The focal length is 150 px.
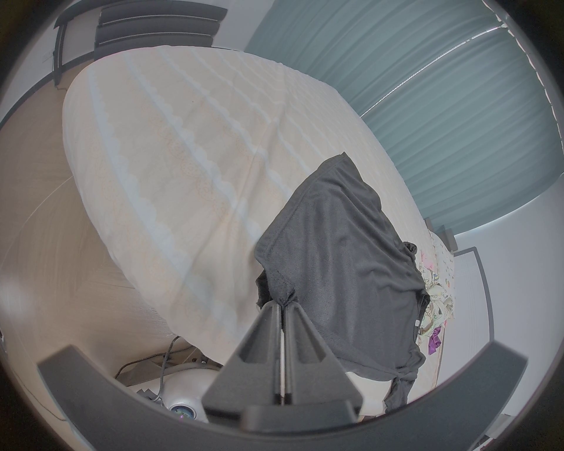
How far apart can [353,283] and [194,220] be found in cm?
20.2

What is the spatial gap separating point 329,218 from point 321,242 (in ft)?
0.134

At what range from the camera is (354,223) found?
9.45 inches

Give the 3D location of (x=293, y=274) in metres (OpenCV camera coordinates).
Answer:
(0.011, 0.049, 0.146)

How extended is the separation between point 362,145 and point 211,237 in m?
0.652

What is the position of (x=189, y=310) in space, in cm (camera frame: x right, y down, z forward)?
(-7.5, 7.0, 10.3)

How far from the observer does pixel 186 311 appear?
0.103 meters

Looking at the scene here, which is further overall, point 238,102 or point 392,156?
point 392,156

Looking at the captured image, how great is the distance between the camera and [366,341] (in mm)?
168

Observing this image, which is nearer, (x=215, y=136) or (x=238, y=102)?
(x=215, y=136)

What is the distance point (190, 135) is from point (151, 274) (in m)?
0.150

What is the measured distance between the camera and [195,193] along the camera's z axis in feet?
0.427

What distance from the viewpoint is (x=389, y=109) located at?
98.9cm

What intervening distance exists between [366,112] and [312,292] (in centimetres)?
168.6

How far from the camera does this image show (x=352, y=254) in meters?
0.208

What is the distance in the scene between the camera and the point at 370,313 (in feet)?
0.635

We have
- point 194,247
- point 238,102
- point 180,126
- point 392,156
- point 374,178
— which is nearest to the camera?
point 194,247

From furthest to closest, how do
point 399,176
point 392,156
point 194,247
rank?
1. point 392,156
2. point 399,176
3. point 194,247

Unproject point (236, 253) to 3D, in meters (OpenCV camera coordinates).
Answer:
(-0.041, 0.025, 0.134)

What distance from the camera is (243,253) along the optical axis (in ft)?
0.451

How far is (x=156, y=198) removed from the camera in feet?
0.357

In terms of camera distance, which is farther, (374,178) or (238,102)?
(374,178)

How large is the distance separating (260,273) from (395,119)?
5.623ft
